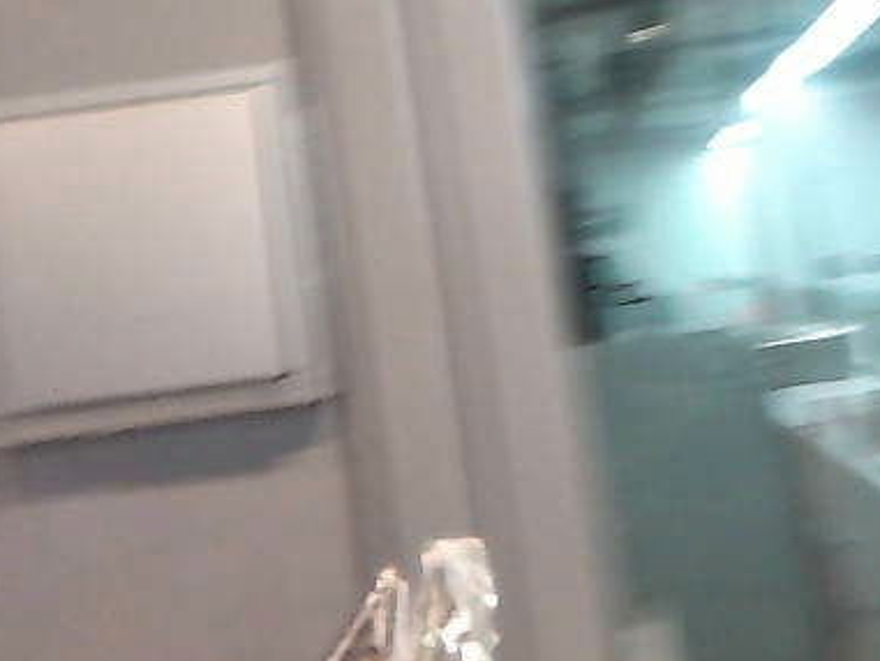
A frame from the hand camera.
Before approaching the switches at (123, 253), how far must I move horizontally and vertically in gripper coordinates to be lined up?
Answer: The alignment correction needed for the switches at (123, 253) in gripper coordinates is 3.8 inches to the left and 3.1 inches down.
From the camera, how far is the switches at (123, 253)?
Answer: I'd say 10.9 inches.
